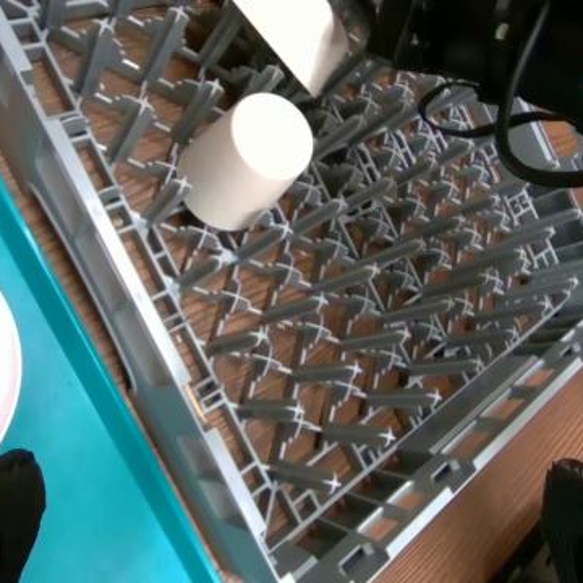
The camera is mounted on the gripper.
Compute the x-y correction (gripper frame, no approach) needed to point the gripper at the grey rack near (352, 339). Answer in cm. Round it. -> 5 centimeters right, 16 centimeters down
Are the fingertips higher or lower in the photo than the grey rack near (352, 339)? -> lower
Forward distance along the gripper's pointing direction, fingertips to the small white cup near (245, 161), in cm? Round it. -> 25 centimeters
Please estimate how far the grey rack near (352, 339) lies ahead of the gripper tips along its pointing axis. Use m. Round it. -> 0.31 meters
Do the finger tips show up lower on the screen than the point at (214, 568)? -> no
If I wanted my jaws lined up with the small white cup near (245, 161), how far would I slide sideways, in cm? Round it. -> 3 centimeters left
